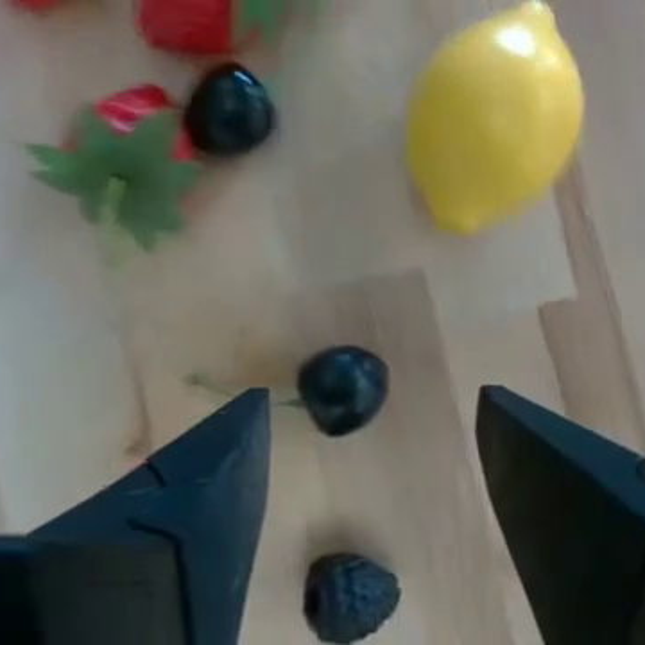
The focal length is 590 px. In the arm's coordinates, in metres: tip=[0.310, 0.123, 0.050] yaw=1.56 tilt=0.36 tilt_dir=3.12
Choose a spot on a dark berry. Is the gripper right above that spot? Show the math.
Dark berry: at (344, 387)
Going straight down, the gripper lands at: (371, 391)
Error right in the picture: about -0.007 m
Error up in the picture: about 0.002 m
Picture right, in the arm's axes = (cos(yaw), sin(yaw)) = (cos(1.56), sin(1.56)) = (0.011, 1.000)
Picture up, in the arm's axes = (-sin(yaw), cos(yaw)) = (-1.000, 0.011)
Move = error right * picture right + error up * picture up = -0.007 * (0.011, 1.000) + 0.002 * (-1.000, 0.011) = (-0.002, -0.007) m
New position = tip + move = (0.310, 0.123) + (-0.002, -0.007) = (0.308, 0.116) m
Distance to move = sqrt((-0.002)^2 + (-0.007)^2) = 0.007 m
Lined up (within 0.02 m)? 0.007 < 0.02, so yes
